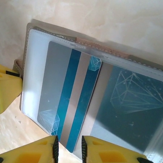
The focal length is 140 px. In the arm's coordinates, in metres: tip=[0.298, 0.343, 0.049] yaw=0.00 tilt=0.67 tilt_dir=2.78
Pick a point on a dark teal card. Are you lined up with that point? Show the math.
Dark teal card: pixel (134, 105)
Going straight down, the gripper lands at: (89, 127)
Offset right in the image ≈ 0.032 m
Offset up in the image ≈ 0.024 m
Image right, in the arm's axes = (cos(yaw), sin(yaw)) = (cos(0.00), sin(0.00)) = (1.000, 0.000)
Image up, in the arm's axes = (-sin(yaw), cos(yaw)) = (0.000, 1.000)
Move = offset right * image right + offset up * image up = 0.032 * (1.000, 0.000) + 0.024 * (0.000, 1.000) = (0.032, 0.024) m
Goal = tip + move = (0.298, 0.343) + (0.032, 0.024) = (0.330, 0.367) m
Length of the move = sqrt(0.032^2 + 0.024^2) = 0.040 m
Lined up (within 0.02 m)? 0.040 >= 0.02, so no
